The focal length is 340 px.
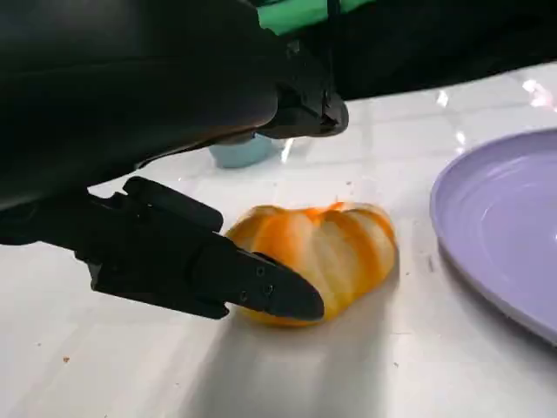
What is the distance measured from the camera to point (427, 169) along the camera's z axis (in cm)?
28.9

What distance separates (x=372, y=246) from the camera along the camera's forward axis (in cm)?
18.6

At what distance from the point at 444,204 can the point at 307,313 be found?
130 millimetres

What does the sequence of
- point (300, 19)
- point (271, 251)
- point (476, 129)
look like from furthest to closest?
point (300, 19), point (476, 129), point (271, 251)

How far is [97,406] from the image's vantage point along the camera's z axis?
0.171 meters

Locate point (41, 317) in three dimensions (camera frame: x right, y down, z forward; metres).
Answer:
(-0.168, 0.075, 0.235)

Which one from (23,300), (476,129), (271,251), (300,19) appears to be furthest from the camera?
(300,19)

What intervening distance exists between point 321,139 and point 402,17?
0.369 metres

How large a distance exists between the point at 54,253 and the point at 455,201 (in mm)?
327

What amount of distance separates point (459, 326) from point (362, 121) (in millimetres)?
289

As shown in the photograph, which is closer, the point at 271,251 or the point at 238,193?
the point at 271,251

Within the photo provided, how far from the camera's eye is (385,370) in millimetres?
155

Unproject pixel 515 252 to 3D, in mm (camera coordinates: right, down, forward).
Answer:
(129, 23, 188)

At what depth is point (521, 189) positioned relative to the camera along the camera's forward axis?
0.224 m

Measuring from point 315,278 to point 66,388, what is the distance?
0.484 ft

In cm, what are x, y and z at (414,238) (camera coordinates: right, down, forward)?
(8.6, 1.8, 22.3)

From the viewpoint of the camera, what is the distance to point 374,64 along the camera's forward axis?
0.626m

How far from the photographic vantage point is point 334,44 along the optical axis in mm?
614

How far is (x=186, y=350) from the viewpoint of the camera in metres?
0.188

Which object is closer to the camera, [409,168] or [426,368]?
[426,368]

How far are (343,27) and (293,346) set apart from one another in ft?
1.932

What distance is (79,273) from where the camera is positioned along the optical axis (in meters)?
0.269

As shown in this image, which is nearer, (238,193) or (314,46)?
(238,193)
